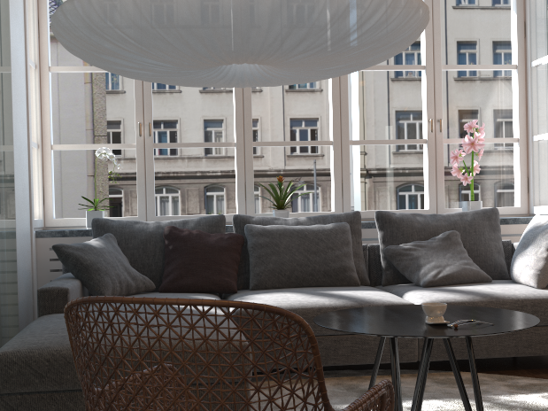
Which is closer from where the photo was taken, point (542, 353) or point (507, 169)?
point (542, 353)

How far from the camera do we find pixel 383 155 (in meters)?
55.4

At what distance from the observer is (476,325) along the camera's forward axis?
2.80 meters

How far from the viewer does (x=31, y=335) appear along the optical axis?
309cm

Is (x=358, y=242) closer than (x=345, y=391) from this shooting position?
No

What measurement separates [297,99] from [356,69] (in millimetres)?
56684

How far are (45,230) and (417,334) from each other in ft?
10.0

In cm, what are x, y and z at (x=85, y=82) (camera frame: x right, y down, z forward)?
(-1474, -957, 6115)

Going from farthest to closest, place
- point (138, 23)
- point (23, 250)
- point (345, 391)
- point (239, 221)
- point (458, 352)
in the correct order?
point (239, 221)
point (23, 250)
point (458, 352)
point (345, 391)
point (138, 23)

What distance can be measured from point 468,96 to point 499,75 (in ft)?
7.96

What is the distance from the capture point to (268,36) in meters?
2.62

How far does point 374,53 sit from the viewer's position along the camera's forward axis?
297 centimetres

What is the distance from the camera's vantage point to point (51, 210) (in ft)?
17.4

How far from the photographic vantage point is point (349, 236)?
4790 millimetres

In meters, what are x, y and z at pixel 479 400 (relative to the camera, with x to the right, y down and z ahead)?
(0.76, 0.72, 2.88)

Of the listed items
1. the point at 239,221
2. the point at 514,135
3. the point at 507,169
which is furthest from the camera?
the point at 507,169

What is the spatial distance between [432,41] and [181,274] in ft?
8.39

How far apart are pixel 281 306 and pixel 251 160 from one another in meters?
1.70

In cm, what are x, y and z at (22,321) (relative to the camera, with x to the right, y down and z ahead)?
(-144, 67, 445)

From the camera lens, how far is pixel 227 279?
14.9 ft

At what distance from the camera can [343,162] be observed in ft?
18.2

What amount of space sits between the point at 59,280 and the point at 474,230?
8.42 feet

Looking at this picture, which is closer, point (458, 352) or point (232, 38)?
point (232, 38)
